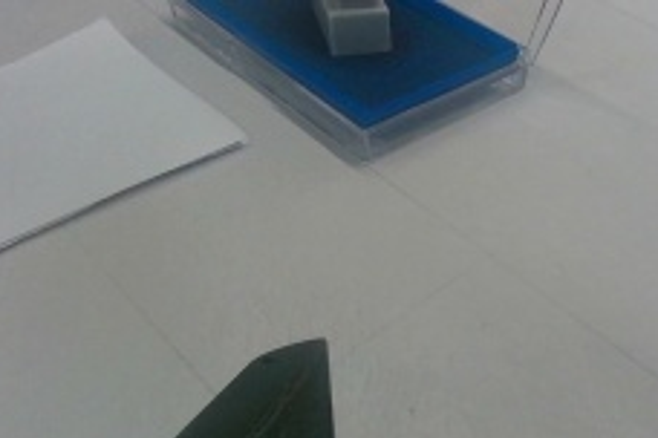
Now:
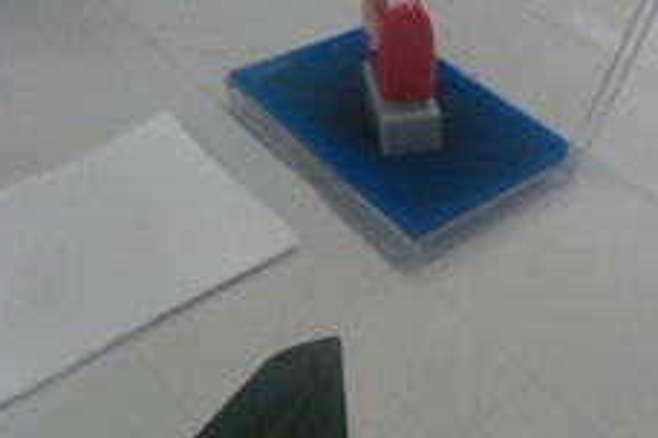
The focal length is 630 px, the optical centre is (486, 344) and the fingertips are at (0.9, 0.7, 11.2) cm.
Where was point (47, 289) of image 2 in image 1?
out of view
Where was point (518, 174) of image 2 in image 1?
[469, 73]
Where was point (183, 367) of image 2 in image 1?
[123, 251]
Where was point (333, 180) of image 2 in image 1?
[280, 80]
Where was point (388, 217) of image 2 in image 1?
[337, 109]
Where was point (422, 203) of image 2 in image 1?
[372, 95]
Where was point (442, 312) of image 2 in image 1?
[396, 202]
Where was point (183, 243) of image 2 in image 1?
[122, 139]
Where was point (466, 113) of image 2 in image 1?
[415, 21]
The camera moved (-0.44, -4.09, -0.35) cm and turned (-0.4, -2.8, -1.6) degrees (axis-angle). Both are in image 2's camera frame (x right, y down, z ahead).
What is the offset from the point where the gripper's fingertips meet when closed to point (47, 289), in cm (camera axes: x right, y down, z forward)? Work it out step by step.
Match in image 1: out of view, so can't triangulate
Estimated depth ≈ 21.5 cm
Right of the camera ≈ -15.2 cm
Down from the camera ≈ -1.9 cm
Offset = (right, down, depth) - fingertips = (-15.2, -1.9, 21.5) - (0.9, 0.7, 11.2) = (-16.1, -2.6, 10.3) cm
Would the fingertips close on that exact spot? no
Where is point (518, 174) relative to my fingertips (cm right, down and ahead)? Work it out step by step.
Match in image 1: (469, 73)
Lens distortion: small
With the camera's turn undone = (469, 73) rotated by (0.4, 2.8, 1.6) degrees = (507, 68)
Parallax in y = 68 - 174 = -106 px
Pixels from centre = 68 - 344 = -276 px
Depth = (focal length · move down - pixels from centre · move ahead) / parallax = (630 · (-4.09) - (-276) · (-0.35)) / (-106) = (-2576.7 - 96.6) / (-106) = -2673.3 / (-106) = 25.2 cm
Right of the camera = (x - centre x) · depth / focal length = (518 - 486) · 25.2 / 630 = 1.3 cm
Down from the camera = (y - centre y) · depth / focal length = (174 - 344) · 25.2 / 630 = -6.8 cm
Offset = (right, down, depth) - fingertips = (1.3, -6.8, 25.2) - (0.9, 0.7, 11.2) = (0.4, -7.5, 14.0) cm
Would the fingertips close on that exact spot? no
